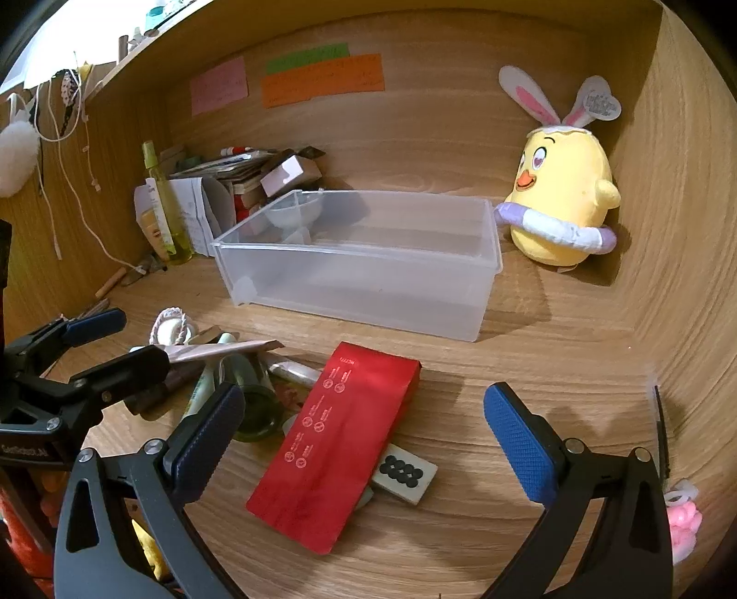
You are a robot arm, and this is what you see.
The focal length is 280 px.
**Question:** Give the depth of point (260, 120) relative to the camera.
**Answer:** 399 mm

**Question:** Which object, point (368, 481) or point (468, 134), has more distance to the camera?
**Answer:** point (468, 134)

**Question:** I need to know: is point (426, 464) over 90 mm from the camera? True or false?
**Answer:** true

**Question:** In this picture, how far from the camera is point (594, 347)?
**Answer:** 196 mm

